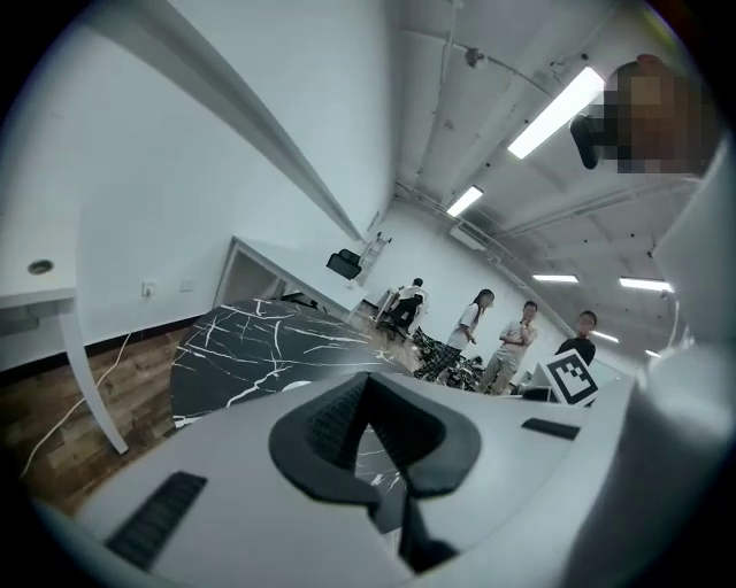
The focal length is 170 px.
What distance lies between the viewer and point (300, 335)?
0.555m

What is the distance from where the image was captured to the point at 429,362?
229.0 cm

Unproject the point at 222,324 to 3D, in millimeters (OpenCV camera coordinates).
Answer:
(-384, 86, 378)

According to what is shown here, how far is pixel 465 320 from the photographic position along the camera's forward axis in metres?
2.029

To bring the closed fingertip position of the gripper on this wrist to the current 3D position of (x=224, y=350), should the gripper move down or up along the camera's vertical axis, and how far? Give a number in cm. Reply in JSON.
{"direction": "down", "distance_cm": 7.9}

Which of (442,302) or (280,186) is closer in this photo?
(280,186)

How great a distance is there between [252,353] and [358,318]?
9.774ft

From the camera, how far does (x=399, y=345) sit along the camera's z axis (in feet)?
10.279

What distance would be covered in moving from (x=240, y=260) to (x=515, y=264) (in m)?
5.803

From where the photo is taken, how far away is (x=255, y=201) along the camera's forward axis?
104.9cm

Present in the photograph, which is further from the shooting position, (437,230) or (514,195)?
(437,230)

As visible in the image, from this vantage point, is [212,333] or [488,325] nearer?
[212,333]

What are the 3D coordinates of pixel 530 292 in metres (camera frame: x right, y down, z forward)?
(4.726, 0.004, 3.966)

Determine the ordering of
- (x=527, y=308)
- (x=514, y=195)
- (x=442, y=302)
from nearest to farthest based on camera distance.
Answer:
(x=527, y=308) < (x=514, y=195) < (x=442, y=302)

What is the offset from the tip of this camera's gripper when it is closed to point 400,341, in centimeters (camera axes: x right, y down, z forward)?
(64.3, 92.9, 322.3)

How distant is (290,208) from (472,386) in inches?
152.13

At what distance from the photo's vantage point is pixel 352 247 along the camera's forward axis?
3.946 metres

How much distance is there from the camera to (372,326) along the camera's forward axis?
3.317 m

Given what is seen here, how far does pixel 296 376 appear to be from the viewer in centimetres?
38.4

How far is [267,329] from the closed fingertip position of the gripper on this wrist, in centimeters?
49.3

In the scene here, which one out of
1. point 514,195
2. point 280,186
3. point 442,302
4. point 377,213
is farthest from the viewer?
point 442,302

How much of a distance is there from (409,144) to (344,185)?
65.58 inches

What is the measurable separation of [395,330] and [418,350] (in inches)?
24.89

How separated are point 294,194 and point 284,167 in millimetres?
314

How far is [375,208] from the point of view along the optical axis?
137.91 inches

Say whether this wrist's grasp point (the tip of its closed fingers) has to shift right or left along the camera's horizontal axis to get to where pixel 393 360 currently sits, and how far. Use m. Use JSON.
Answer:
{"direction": "right", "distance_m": 0.111}

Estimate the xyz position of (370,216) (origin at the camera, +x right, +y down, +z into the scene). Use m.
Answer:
(0.065, -1.635, 3.569)
